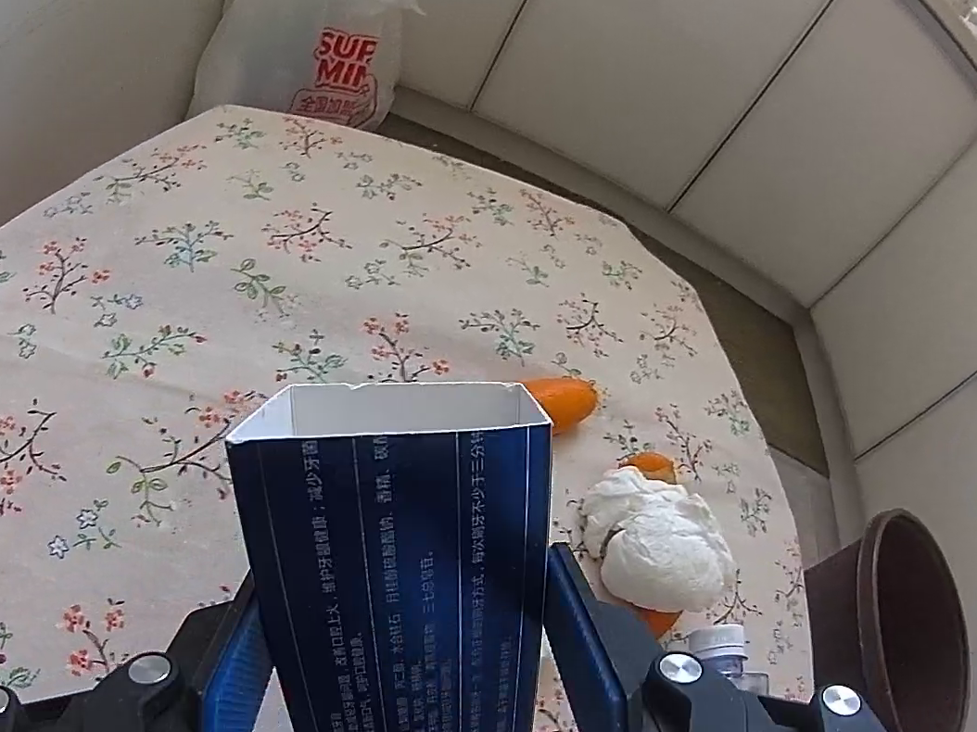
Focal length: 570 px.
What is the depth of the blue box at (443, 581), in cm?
10.6
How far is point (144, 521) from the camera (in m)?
0.225
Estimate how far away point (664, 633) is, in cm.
27.3
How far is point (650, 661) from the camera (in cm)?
7.9
